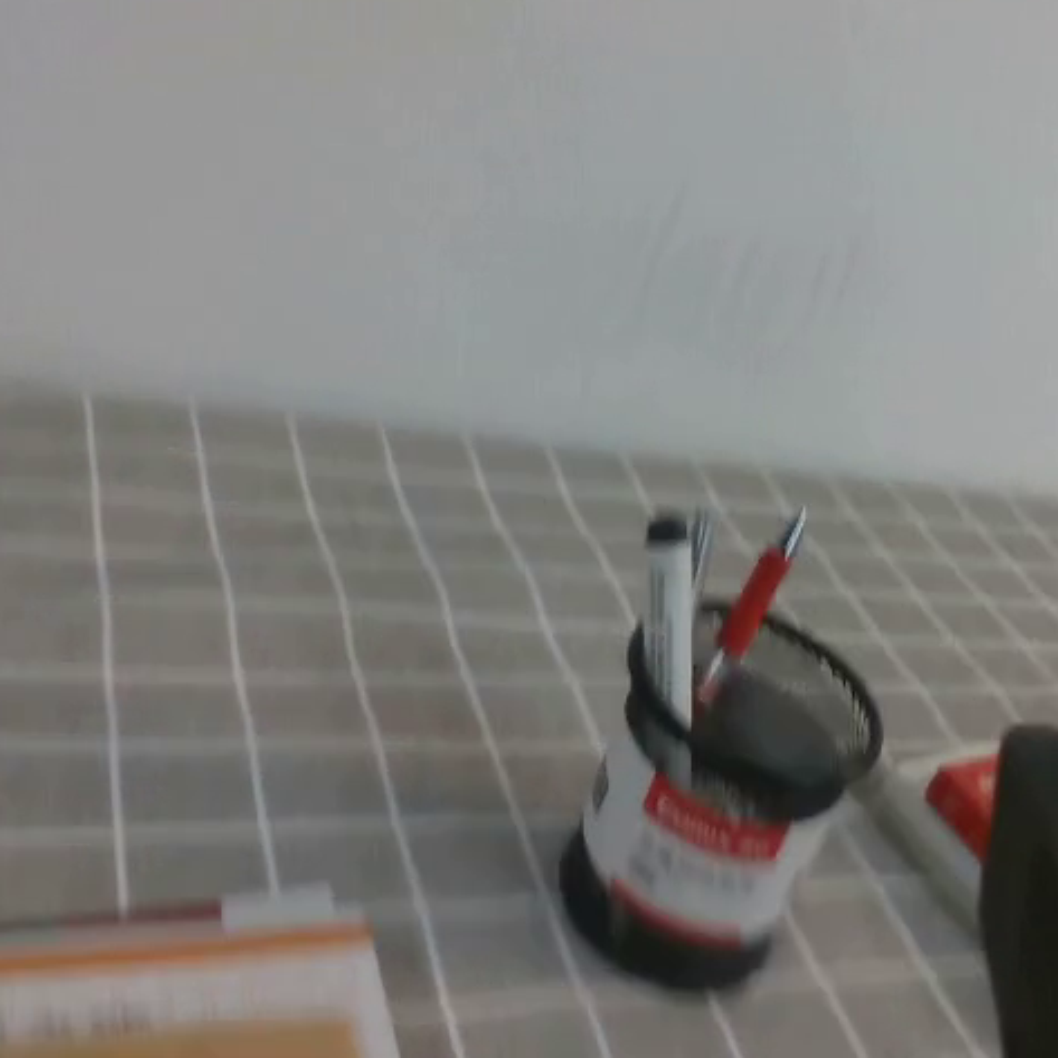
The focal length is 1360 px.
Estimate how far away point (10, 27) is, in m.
0.610
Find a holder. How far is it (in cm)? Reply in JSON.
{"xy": [721, 824], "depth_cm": 44.5}
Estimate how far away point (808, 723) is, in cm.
46.2
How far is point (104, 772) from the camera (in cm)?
49.6
